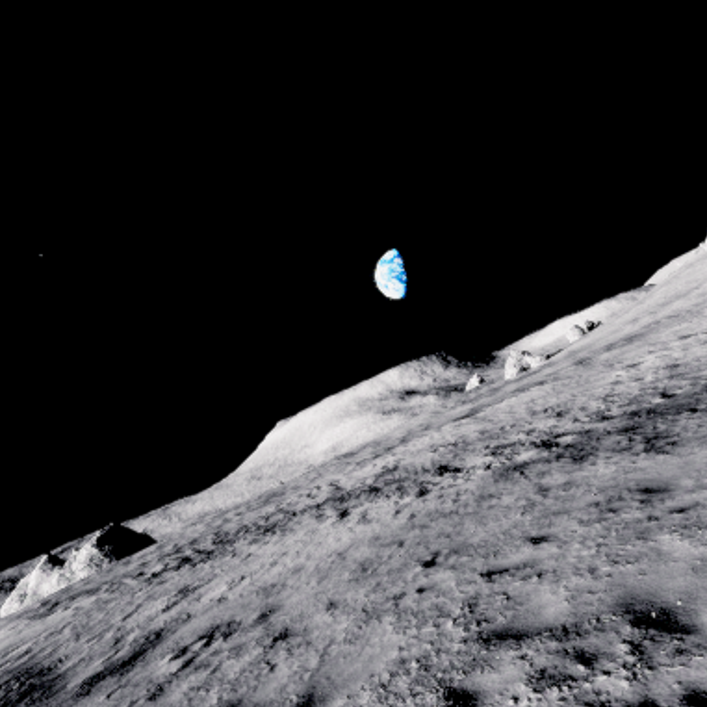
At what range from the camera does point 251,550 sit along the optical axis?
85.3 feet

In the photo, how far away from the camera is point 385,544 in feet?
47.0

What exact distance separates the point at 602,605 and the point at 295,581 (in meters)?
10.1

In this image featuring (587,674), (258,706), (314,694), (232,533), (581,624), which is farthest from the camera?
(232,533)

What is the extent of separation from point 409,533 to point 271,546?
11.2m

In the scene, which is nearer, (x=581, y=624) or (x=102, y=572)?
(x=581, y=624)

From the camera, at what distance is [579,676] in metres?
5.00

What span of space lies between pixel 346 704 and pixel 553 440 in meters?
13.1

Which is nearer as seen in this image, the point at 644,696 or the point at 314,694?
the point at 644,696

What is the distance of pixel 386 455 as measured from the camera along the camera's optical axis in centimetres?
4600

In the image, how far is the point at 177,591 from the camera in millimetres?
23613

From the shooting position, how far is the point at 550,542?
8785 millimetres

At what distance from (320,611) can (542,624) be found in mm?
5729

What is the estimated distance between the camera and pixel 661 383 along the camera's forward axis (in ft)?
63.5

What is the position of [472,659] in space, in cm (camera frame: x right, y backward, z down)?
(129, -628, 325)

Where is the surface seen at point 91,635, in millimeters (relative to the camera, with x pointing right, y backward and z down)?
(-8891, -22032, 9787)

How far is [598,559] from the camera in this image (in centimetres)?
728

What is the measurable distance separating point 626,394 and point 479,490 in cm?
848

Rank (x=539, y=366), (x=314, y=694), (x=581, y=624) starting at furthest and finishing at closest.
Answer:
(x=539, y=366) → (x=314, y=694) → (x=581, y=624)

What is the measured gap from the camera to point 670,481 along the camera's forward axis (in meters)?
8.93

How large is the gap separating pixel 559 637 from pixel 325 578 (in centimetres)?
857

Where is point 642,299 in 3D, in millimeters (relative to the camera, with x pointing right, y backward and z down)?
(36143, -69972, -6587)

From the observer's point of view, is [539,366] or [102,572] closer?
[102,572]
